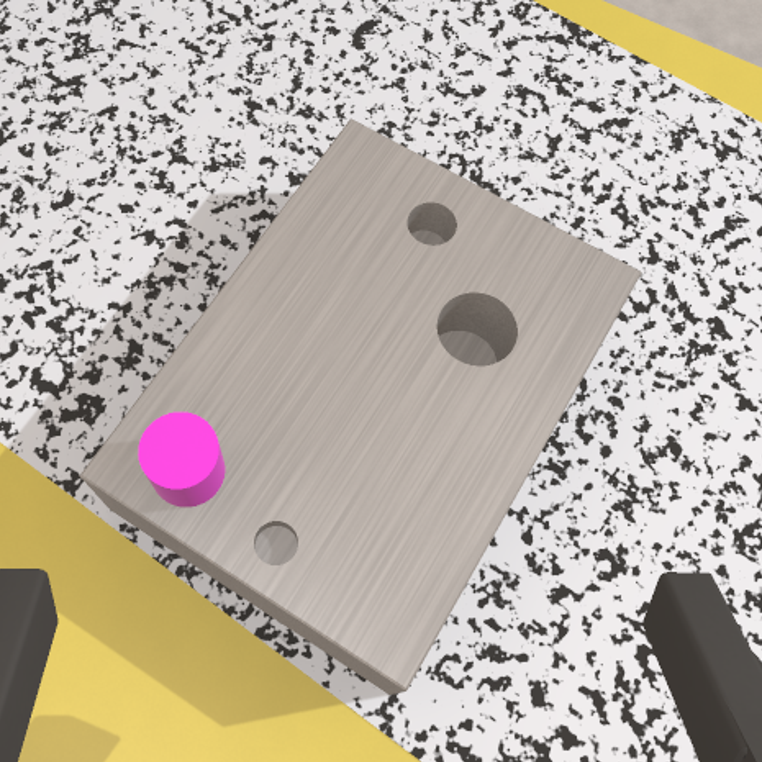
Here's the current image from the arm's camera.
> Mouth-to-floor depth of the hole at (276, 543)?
0.5 centimetres.
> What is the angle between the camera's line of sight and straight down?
22 deg.
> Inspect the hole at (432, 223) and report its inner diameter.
1.3 centimetres.
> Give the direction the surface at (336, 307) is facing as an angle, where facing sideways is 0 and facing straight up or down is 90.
90 deg.
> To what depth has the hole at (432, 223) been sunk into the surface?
1.4 centimetres.
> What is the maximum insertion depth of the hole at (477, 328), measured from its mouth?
2.3 centimetres.
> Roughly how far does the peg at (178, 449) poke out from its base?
1.7 centimetres.
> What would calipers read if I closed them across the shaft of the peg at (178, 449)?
1.7 centimetres.
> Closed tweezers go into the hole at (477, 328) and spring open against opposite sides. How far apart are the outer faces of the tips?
2.0 centimetres.
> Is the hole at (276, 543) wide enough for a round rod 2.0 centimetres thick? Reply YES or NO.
NO.
